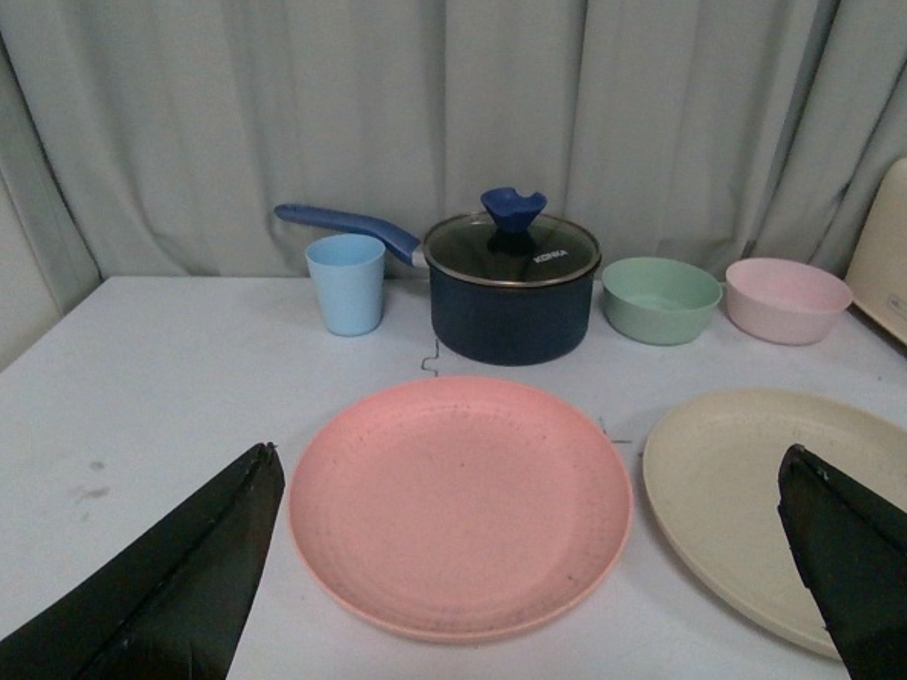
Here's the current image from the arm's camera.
If the photo were rotated a quarter turn clockwise, would the cream plate near (738,488) end up nearer the bottom or top?
(1) top
(2) bottom
-> 2
Swinging the camera left or right: which one points it more away from the cream plate near (738,488)?
(1) right
(2) left
-> 2
